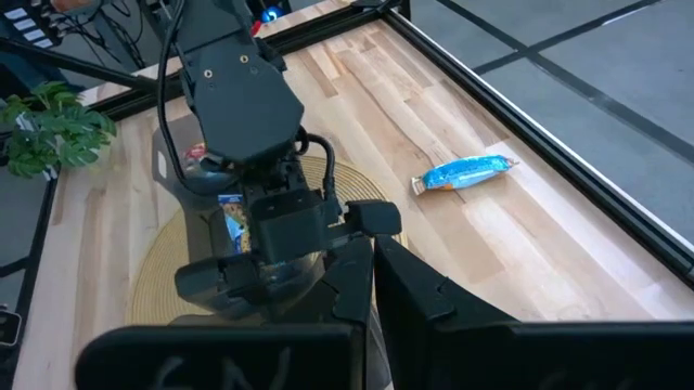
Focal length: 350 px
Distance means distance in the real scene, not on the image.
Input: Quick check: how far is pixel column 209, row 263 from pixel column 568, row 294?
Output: 35.5 cm
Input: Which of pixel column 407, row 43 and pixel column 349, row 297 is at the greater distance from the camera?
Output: pixel column 407, row 43
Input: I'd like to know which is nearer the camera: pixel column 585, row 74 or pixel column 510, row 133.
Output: pixel column 510, row 133
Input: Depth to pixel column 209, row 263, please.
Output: 26.6 cm
